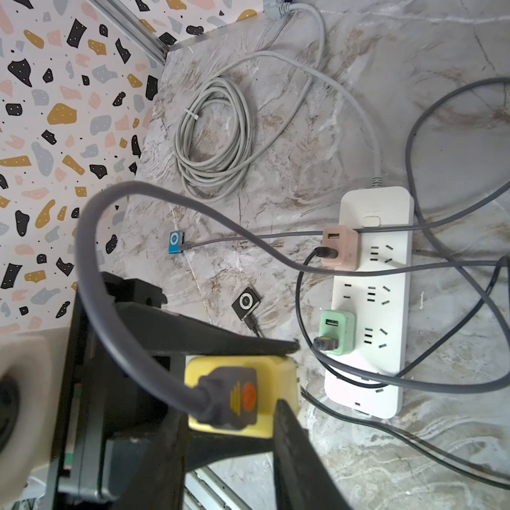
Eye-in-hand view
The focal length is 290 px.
Would you disagree or agree with calling it a mistake to say the green charger seen at [336, 326] is right of the gripper from the camera's view?
A) disagree
B) agree
A) disagree
Scanning the gripper left-to-right across the camera view, does it line up with the green charger seen at [336, 326] after or before crossing where it is now?
A) before
B) after
B) after
